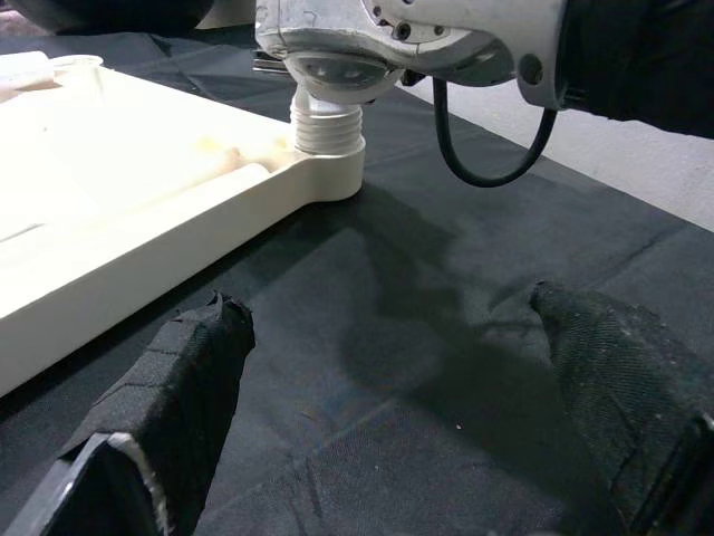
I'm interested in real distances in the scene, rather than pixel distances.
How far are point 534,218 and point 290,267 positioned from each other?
0.552 ft

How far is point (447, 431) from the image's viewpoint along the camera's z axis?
0.178 meters

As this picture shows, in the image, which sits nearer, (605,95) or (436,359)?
(605,95)

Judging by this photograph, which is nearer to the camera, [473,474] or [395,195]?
[473,474]

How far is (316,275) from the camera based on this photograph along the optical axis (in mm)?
253

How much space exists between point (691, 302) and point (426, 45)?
0.202m

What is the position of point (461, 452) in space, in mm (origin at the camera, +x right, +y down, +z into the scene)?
(37, 70, 172)

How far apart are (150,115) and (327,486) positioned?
317mm

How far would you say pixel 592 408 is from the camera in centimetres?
8.1

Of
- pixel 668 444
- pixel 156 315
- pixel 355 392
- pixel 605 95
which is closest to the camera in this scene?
pixel 668 444

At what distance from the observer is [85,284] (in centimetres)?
20.0

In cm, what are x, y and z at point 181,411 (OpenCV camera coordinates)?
(-2.8, 2.2, 6.9)

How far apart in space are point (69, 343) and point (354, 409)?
13.3cm

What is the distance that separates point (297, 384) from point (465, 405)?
71 mm

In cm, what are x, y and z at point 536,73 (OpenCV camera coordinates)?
(5.7, -6.4, 15.0)

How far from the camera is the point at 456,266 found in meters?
0.262

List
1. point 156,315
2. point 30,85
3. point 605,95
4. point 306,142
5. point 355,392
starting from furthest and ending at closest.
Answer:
point 30,85
point 306,142
point 156,315
point 355,392
point 605,95

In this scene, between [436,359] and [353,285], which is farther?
[353,285]

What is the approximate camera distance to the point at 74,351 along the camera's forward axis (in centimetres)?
20.8

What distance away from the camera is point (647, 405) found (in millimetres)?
69

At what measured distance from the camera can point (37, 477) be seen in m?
0.163

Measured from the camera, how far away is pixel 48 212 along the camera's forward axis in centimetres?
27.5

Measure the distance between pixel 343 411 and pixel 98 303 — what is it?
12.5 cm
